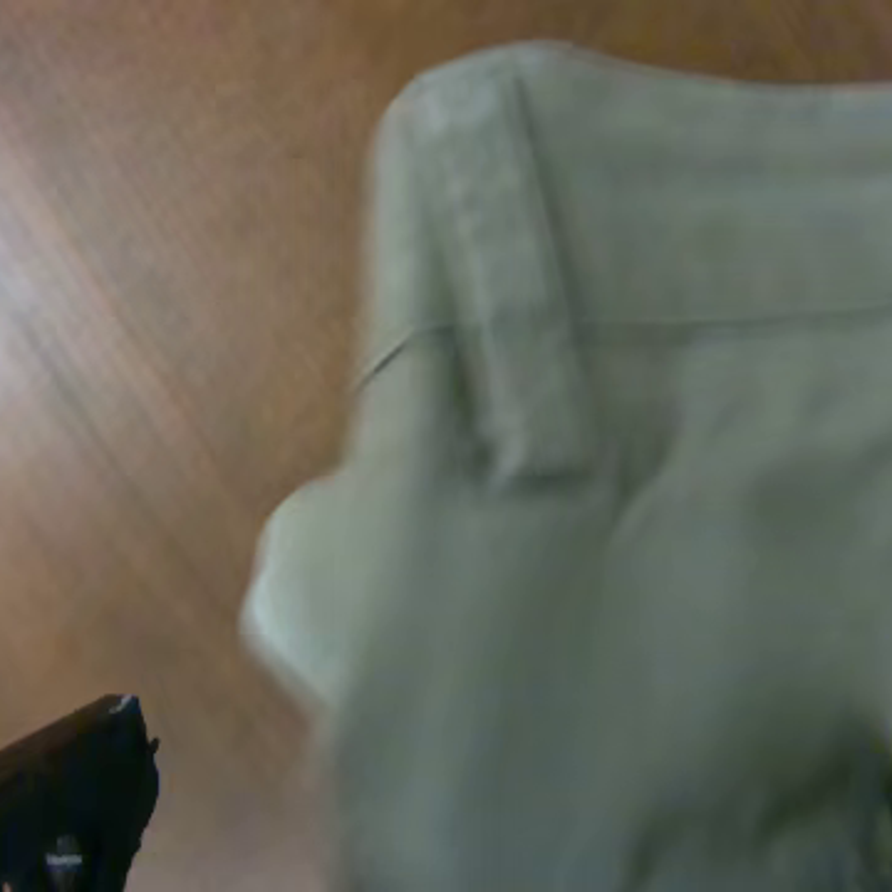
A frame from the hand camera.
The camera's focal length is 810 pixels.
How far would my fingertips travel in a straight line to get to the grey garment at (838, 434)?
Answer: ~0.093 m
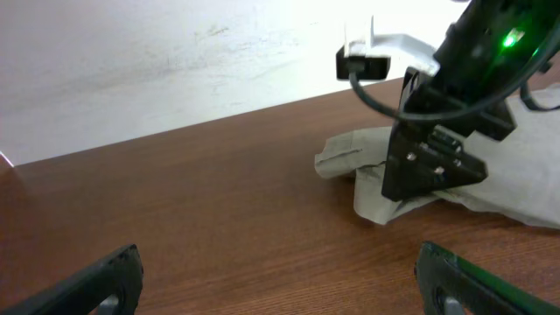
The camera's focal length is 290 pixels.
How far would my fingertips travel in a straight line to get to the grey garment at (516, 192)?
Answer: ~0.309 m
